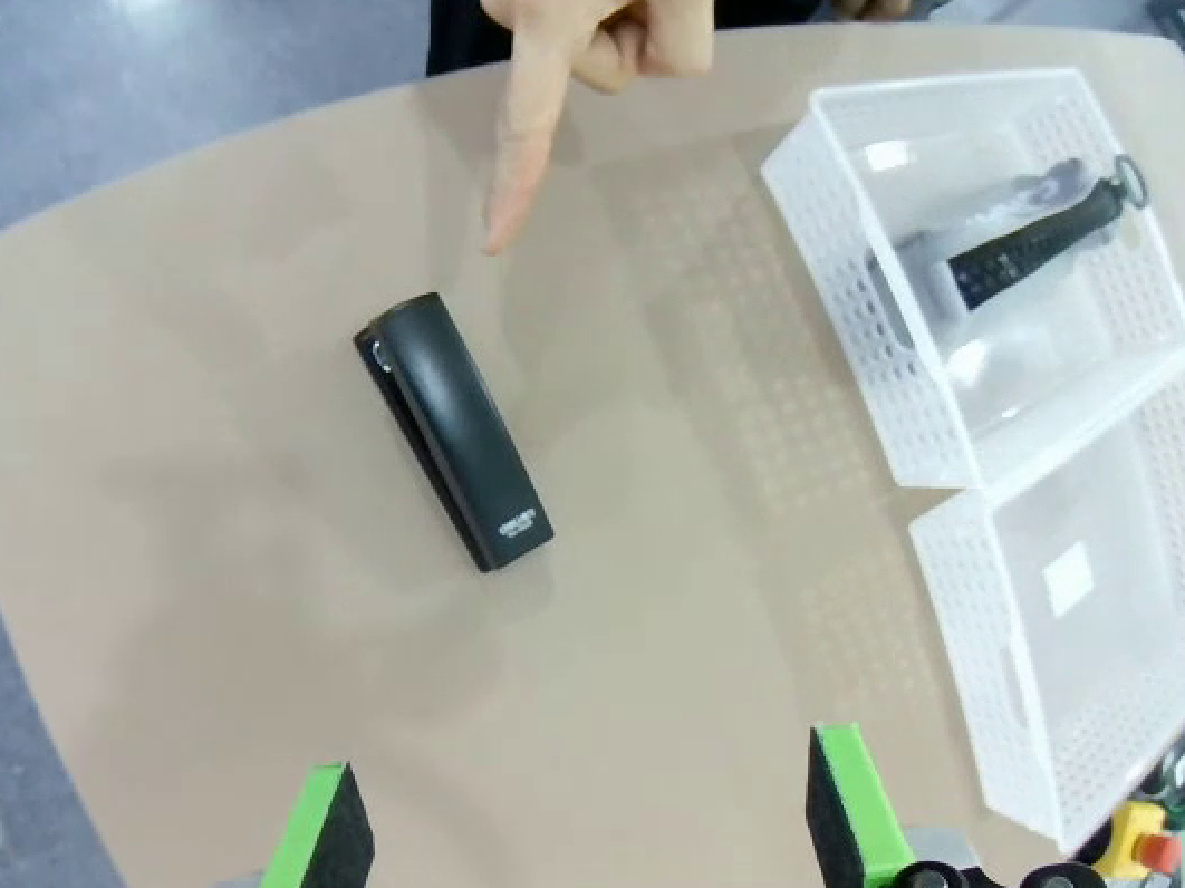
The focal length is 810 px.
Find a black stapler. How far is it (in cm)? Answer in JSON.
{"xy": [416, 355], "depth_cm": 30.0}
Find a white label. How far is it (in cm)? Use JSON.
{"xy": [1070, 574], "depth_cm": 44.9}
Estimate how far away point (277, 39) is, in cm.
125.4
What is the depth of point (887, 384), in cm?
38.3
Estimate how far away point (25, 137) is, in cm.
114.2
